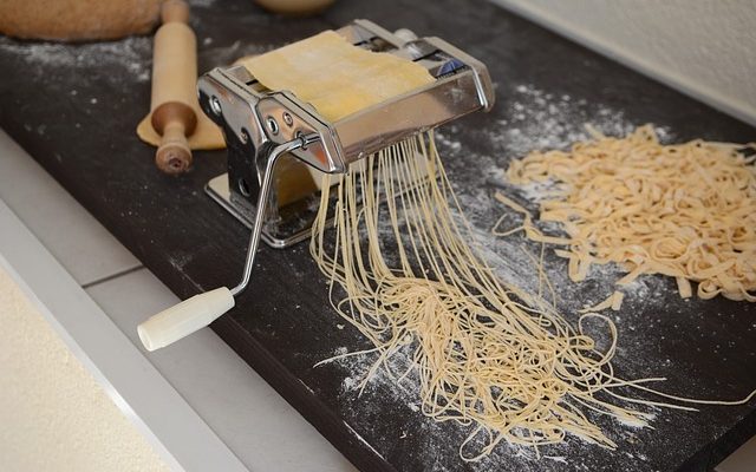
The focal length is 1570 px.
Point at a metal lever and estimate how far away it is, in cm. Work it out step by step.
Location: (222, 295)
Edge pixels: (154, 349), (312, 135)
Span in the image = sqrt((312 - 154)**2 + (349 - 135)**2) = 266 px
Real span ~ 23.0 cm
Depth = focal length * real span / span in the image = 1570 * 23.0 / 266 = 135.8 cm
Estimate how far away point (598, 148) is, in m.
1.72
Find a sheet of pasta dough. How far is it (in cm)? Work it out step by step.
Location: (337, 73)
Edge pixels: (238, 61), (429, 83)
Span in the image = sqrt((429 - 238)**2 + (83 - 61)**2) = 192 px
Real span ~ 18.2 cm
Depth = focal length * real span / span in the image = 1570 * 18.2 / 192 = 148.8 cm
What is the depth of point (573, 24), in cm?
201.1
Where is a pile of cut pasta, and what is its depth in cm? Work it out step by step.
Location: (460, 312)
Edge pixels: (325, 182), (606, 446)
Span in the image = sqrt((606 - 325)**2 + (446 - 182)**2) = 386 px
Real span ~ 35.9 cm
Depth = focal length * real span / span in the image = 1570 * 35.9 / 386 = 146.0 cm
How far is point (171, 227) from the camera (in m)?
1.58
